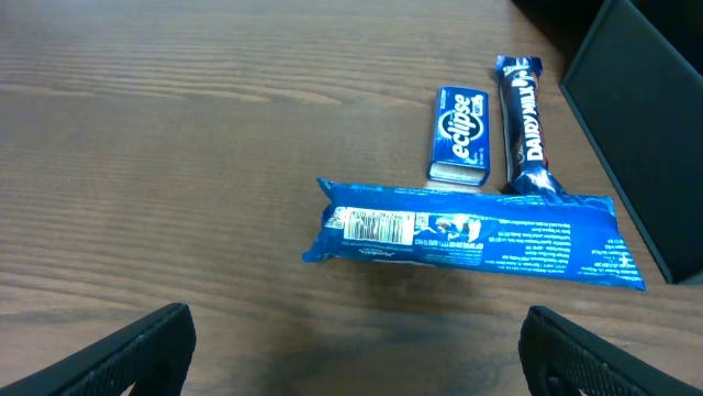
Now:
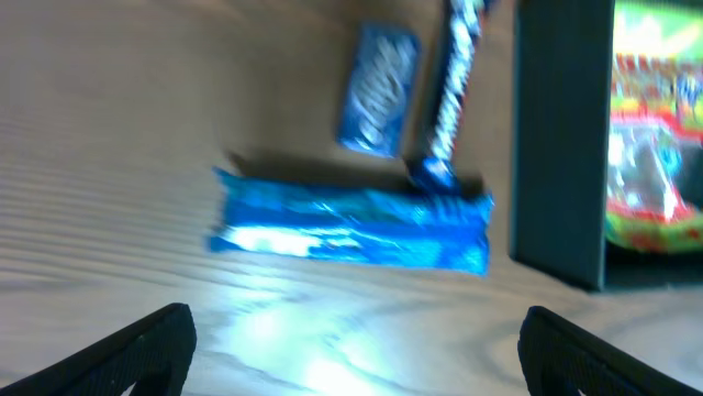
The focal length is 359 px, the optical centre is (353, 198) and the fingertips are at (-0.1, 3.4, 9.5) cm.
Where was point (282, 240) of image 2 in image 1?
[386, 221]
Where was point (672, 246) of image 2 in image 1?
out of view
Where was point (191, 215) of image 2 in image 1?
[286, 241]
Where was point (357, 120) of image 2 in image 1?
[445, 143]
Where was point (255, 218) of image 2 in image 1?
[355, 199]
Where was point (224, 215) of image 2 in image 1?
[322, 219]
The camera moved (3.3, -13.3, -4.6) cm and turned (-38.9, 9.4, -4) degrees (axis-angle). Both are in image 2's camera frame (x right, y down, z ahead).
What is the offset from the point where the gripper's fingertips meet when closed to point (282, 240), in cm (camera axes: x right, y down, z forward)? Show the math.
In image 1: (386, 221)
Lens distortion: small
Corrected for the turn = (386, 221) rotated by (38.9, -9.4, 4) degrees = (333, -55)
Disparity in y = -55 - 240 = -295 px
Pixels from centre = -55 - 198 = -253 px
Depth = (focal length · move down - pixels from centre · move ahead) / disparity = (359 · (-13.3) - (-253) · (-4.6)) / (-295) = (-4774.7 - 1163.8) / (-295) = -5938.5 / (-295) = 20.1 cm
Right of the camera = (x - centre x) · depth / focal length = (282 - 353) · 20.1 / 359 = -4.0 cm
Down from the camera = (y - centre y) · depth / focal length = (240 - 198) · 20.1 / 359 = 2.4 cm
From the fingertips = (right, down, depth) - fingertips = (-4.0, 2.4, 20.1) - (-0.1, 3.4, 9.5) = (-3.9, -1.0, 10.6) cm
Is that point where the fingertips would close? no
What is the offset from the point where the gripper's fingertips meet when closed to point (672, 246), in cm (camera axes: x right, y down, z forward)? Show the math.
In image 1: out of view, so can't triangulate
Depth ≈ 24.0 cm
Right of the camera ≈ 21.7 cm
Down from the camera ≈ 3.3 cm
From the fingertips = (right, down, depth) - fingertips = (21.7, 3.3, 24.0) - (-0.1, 3.4, 9.5) = (21.8, -0.1, 14.5) cm
Is that point where the fingertips would close? no
